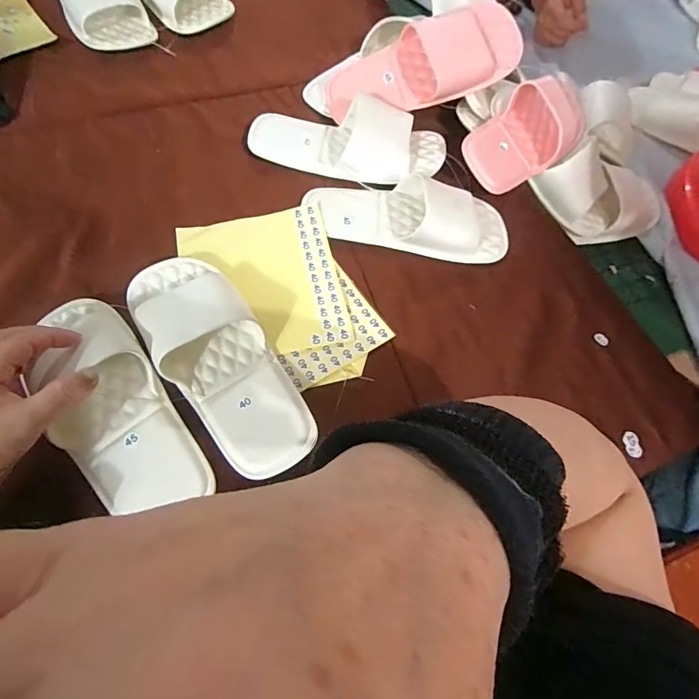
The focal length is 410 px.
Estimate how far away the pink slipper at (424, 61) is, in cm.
50.5
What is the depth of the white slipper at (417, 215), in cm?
44.8
